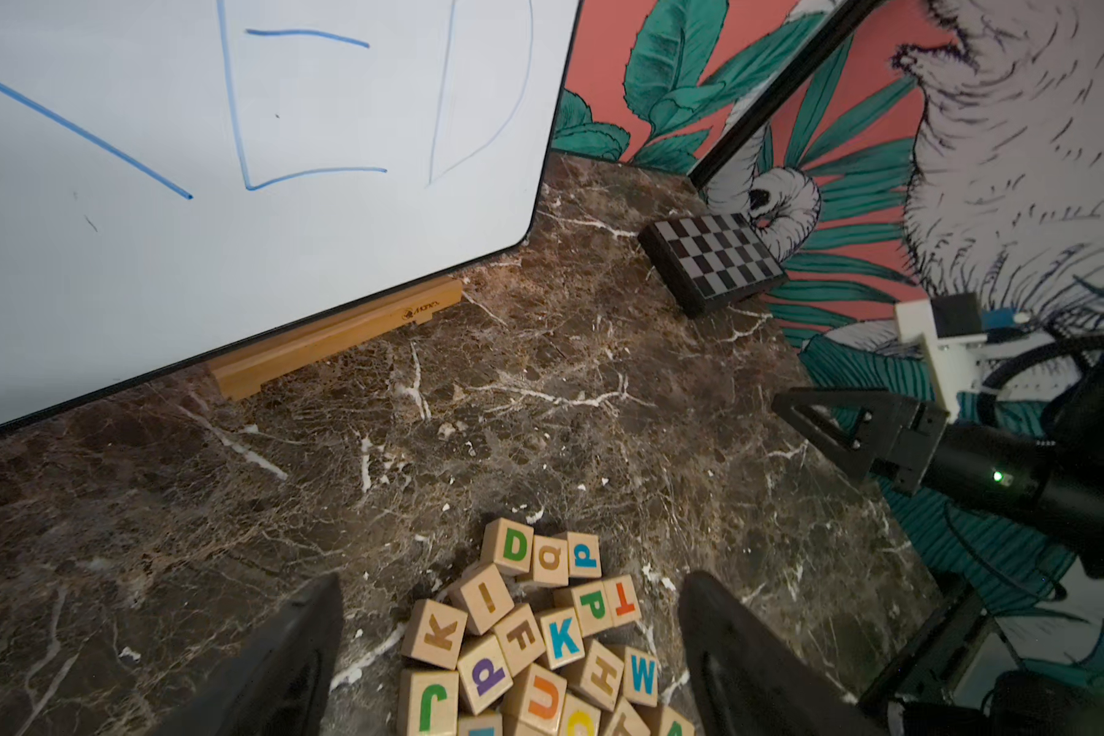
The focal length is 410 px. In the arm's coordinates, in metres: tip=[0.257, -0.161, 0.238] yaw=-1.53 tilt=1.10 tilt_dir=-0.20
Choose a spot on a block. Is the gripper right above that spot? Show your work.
Block: at (435, 632)
Going straight down, the gripper lands at: (356, 626)
Gap right in the image ~ 0.043 m
Gap up in the image ~ -0.004 m
Image right, in the arm's axes = (cos(yaw), sin(yaw)) = (cos(-1.53), sin(-1.53)) = (0.041, -0.999)
Image up, in the arm's axes = (-sin(yaw), cos(yaw)) = (0.999, 0.041)
Move = gap right * image right + gap up * image up = 0.043 * (0.041, -0.999) + (-0.004) * (0.999, 0.041) = (-0.002, -0.043) m
Goal = tip + move = (0.257, -0.161) + (-0.002, -0.043) = (0.255, -0.204) m
Length of the move = sqrt((-0.002)**2 + (-0.043)**2) = 0.043 m
Lined up (within 0.02 m)? 0.043 >= 0.02, so no
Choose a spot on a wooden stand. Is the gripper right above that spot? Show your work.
Wooden stand: at (243, 369)
Going straight down, the gripper lands at: (356, 626)
Gap right in the image ~ -0.099 m
Gap up in the image ~ 0.123 m
Image right, in the arm's axes = (cos(yaw), sin(yaw)) = (cos(-1.53), sin(-1.53)) = (0.041, -0.999)
Image up, in the arm's axes = (-sin(yaw), cos(yaw)) = (0.999, 0.041)
Move = gap right * image right + gap up * image up = -0.099 * (0.041, -0.999) + 0.123 * (0.999, 0.041) = (0.119, 0.104) m
Goal = tip + move = (0.257, -0.161) + (0.119, 0.104) = (0.376, -0.057) m
Length of the move = sqrt(0.119**2 + 0.104**2) = 0.158 m
Lined up (within 0.02 m)? 0.158 >= 0.02, so no
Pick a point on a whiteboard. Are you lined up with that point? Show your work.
Whiteboard: at (198, 170)
Going straight down, the gripper lands at: (356, 626)
Gap right in the image ~ -0.128 m
Gap up in the image ~ 0.170 m
Image right, in the arm's axes = (cos(yaw), sin(yaw)) = (cos(-1.53), sin(-1.53)) = (0.041, -0.999)
Image up, in the arm's axes = (-sin(yaw), cos(yaw)) = (0.999, 0.041)
Move = gap right * image right + gap up * image up = -0.128 * (0.041, -0.999) + 0.170 * (0.999, 0.041) = (0.165, 0.135) m
Goal = tip + move = (0.257, -0.161) + (0.165, 0.135) = (0.422, -0.026) m
Length of the move = sqrt(0.165**2 + 0.135**2) = 0.213 m
Lined up (within 0.02 m)? 0.213 >= 0.02, so no
